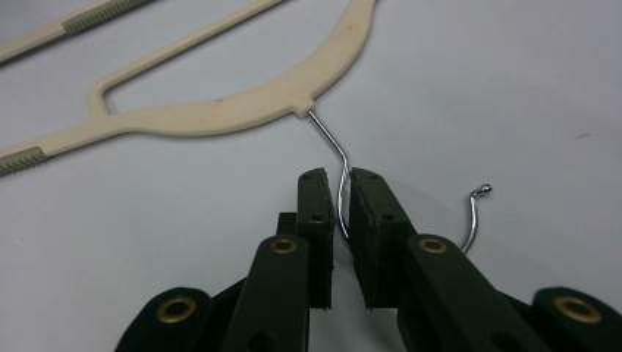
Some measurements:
The surface at column 187, row 225 is more remote from the camera than the surface at column 380, row 305 by 0.038 m.
The surface at column 346, row 37 is more remote from the camera than the surface at column 313, row 220 by 0.076 m.
A straight line from the surface at column 291, row 187 to the surface at column 346, row 37 would be 0.080 m long.
The surface at column 269, row 217 has a depth from the camera of 0.112 m.
Measured from the camera, the surface at column 291, row 187 is 0.117 m away.
As the crow flies, the surface at column 380, row 305 to the surface at column 313, row 220 is 0.026 m.
In camera coordinates, the surface at column 81, row 251 has a depth of 0.112 m.
The distance separating the surface at column 269, row 217 and the surface at column 187, row 225 is roughly 0.030 m.
